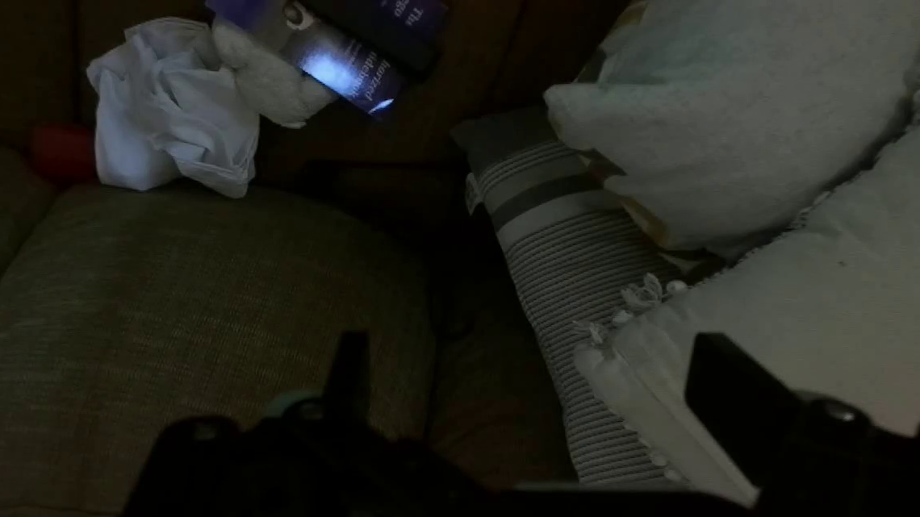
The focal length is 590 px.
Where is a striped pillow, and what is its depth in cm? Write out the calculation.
Pixel: (580, 252)
Edges: (528, 317), (665, 262)
Size in pixels = √((665 − 528)² + (317 − 262)²) = 148 px
Actual size ≈ 15.5 cm
Depth = focal length × actual size ÷ size in pixels = 590 × 15.5 ÷ 148 = 61.8 cm
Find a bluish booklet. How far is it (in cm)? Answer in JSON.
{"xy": [343, 63], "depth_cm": 69.6}
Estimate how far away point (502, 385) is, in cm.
69.6
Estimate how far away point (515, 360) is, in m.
0.71
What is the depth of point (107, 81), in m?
0.74
